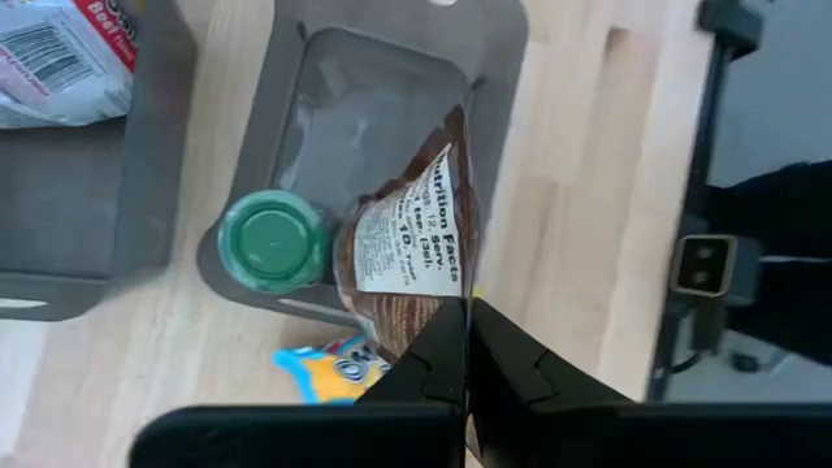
If the photo were cut vertically halfway between the green-lidded jar and the packet at column 416, row 241, would the green-lidded jar be on the right or left piece? left
A gripper starting at the camera moves straight at a fixed speed. Which of the green-lidded jar or the packet at column 416, row 241 takes more time to reach? the green-lidded jar
To wedge a folded napkin into the gap between the packet at column 416, row 241 and the green-lidded jar, which side of the green-lidded jar should it go against, from the camera's view: left or right? right
